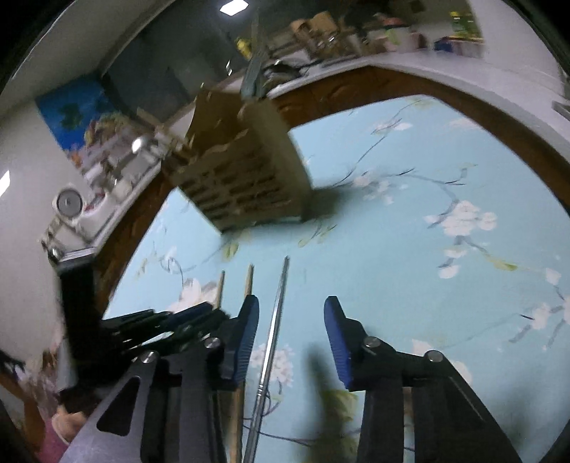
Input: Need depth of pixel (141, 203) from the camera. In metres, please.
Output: 1.056
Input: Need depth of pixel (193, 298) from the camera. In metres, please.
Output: 0.235
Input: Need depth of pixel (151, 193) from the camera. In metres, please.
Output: 1.137
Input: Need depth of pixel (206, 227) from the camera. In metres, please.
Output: 0.332
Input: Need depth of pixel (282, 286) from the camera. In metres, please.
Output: 0.190
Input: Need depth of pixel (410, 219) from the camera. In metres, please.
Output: 0.170
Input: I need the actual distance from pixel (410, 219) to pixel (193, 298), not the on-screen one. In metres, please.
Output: 0.245
